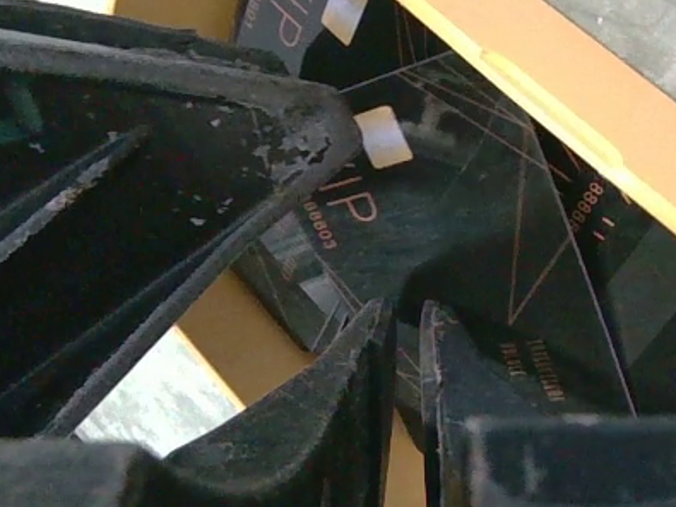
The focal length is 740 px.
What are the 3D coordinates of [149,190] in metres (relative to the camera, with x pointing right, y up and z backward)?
(-0.027, 0.009, -0.114)

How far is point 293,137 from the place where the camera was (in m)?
0.121

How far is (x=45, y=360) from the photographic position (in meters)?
0.115

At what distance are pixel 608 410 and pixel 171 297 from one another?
8.3 cm

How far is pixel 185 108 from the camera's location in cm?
11.2

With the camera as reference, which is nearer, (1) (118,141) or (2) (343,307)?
(1) (118,141)

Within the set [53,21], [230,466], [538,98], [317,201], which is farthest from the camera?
[317,201]

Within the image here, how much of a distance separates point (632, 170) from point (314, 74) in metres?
0.074

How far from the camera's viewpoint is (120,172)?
111 mm

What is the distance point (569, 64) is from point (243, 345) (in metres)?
0.101

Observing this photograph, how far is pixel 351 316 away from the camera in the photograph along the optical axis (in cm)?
16.2

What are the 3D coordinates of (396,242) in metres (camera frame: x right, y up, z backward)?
(0.012, 0.002, -0.148)

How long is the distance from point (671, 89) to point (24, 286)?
109 millimetres

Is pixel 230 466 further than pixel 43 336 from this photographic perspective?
No

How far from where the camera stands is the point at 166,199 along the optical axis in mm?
116

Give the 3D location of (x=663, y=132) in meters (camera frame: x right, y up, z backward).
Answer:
(0.049, 0.018, -0.107)

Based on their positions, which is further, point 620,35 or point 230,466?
point 620,35

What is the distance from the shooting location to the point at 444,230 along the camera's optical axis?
14.1 cm

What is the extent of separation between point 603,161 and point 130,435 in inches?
10.55

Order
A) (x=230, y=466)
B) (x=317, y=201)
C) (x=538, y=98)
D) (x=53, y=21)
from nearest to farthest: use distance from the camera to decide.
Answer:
(x=230, y=466)
(x=538, y=98)
(x=53, y=21)
(x=317, y=201)

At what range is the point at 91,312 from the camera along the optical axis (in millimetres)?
116

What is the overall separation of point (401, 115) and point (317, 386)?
0.058 m

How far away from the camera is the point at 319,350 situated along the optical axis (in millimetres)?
175
